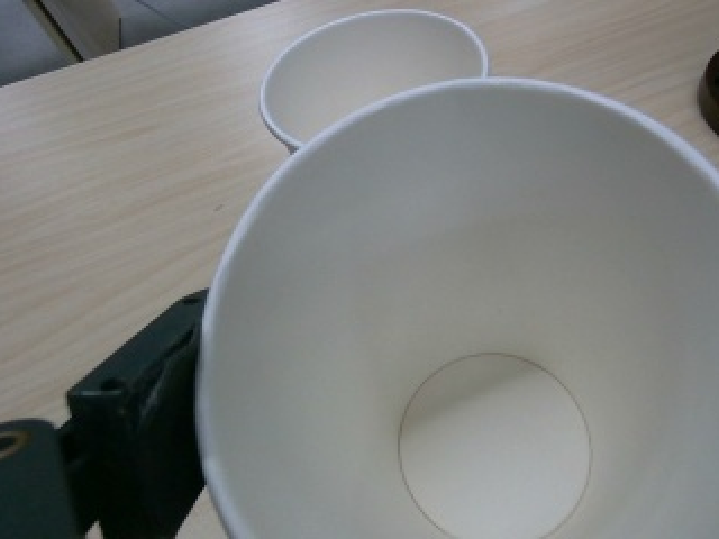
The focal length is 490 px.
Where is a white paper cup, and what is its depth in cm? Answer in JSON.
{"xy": [389, 50], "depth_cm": 18.6}
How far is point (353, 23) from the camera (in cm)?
18.0
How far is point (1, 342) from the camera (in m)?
0.222
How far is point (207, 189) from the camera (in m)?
0.267
